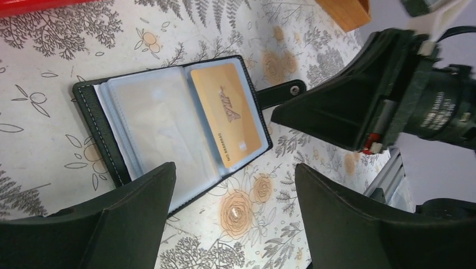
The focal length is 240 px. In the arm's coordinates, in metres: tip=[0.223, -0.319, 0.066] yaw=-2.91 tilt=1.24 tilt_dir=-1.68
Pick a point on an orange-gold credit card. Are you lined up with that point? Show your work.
Orange-gold credit card: at (217, 81)
Where the gripper would land if lowered straight down: (193, 171)
Error right in the image: about 0.018 m
Error up in the image: about 0.079 m
Image right, in the arm's axes = (cos(yaw), sin(yaw)) = (cos(-2.91), sin(-2.91)) = (-0.973, -0.230)
Image up, in the arm's axes = (-sin(yaw), cos(yaw)) = (0.230, -0.973)
Move = error right * image right + error up * image up = 0.018 * (-0.973, -0.230) + 0.079 * (0.230, -0.973) = (0.001, -0.081) m
Target = tip + move = (0.223, -0.319) + (0.001, -0.081) = (0.224, -0.400) m
Distance to move = sqrt(0.001^2 + (-0.081)^2) = 0.081 m
Lined up (within 0.02 m)? 0.081 >= 0.02, so no
